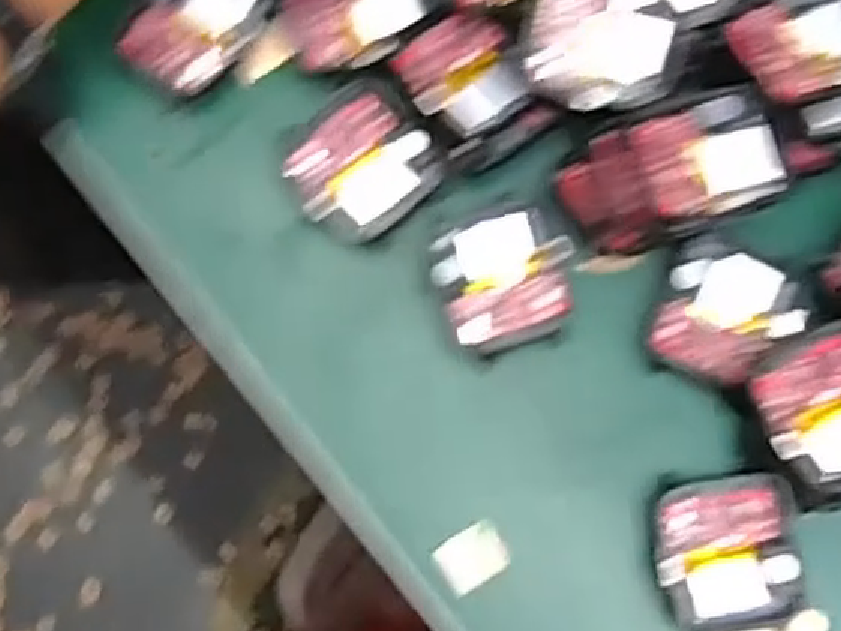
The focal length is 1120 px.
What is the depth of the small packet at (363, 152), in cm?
34.3
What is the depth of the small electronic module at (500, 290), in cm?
33.7
